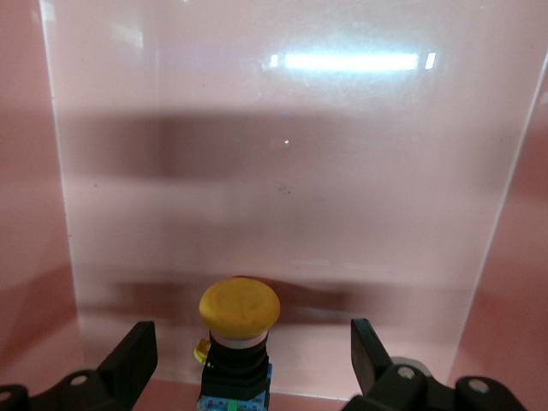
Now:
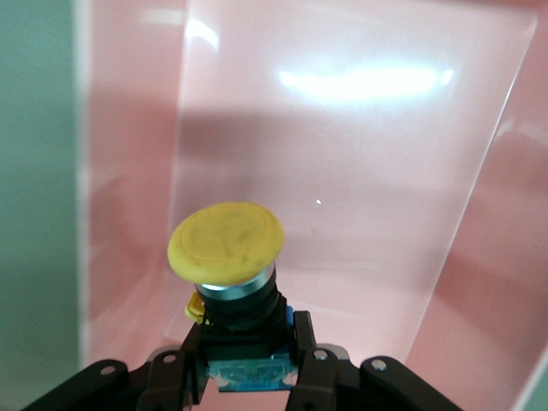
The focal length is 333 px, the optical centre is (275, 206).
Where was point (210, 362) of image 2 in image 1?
on the gripper
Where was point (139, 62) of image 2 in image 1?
out of view
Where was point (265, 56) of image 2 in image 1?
out of view
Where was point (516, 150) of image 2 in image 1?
out of view
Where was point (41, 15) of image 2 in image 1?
out of view
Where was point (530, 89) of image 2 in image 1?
out of view
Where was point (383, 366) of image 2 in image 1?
on the gripper
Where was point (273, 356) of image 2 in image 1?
moved
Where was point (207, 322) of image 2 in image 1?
on the gripper
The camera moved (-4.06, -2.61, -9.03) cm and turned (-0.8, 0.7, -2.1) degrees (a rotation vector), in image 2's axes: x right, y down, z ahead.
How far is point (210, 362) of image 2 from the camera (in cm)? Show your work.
Same point in image 1: it moves with the camera, so can't triangulate
Estimated depth ≈ 12.9 cm
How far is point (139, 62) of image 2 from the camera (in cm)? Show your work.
Same point in image 1: out of view, so can't triangulate
Estimated depth ≈ 18.0 cm
